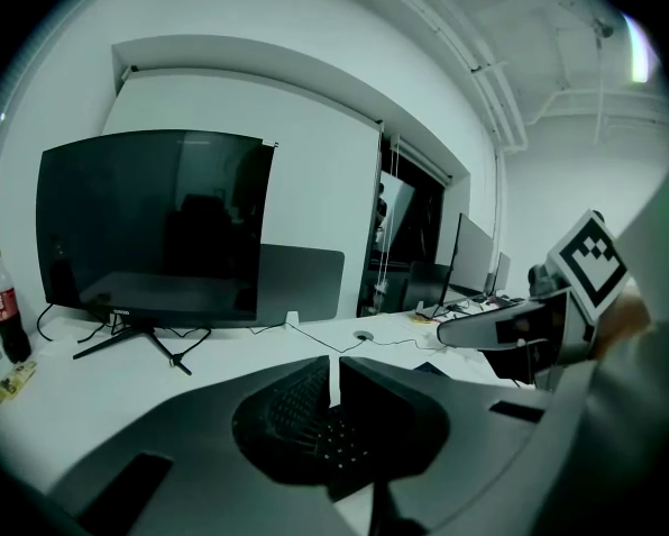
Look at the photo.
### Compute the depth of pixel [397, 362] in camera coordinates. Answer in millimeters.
I'd say 395 mm.

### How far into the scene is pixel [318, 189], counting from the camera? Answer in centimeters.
Depth: 67.6 cm.

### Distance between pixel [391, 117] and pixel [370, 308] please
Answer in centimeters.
approx 114.3 cm

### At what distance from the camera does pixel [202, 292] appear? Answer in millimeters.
Roughly 284 mm from the viewpoint.

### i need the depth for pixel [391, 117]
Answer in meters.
Depth: 0.719 m.

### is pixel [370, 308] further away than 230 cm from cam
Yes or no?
No.

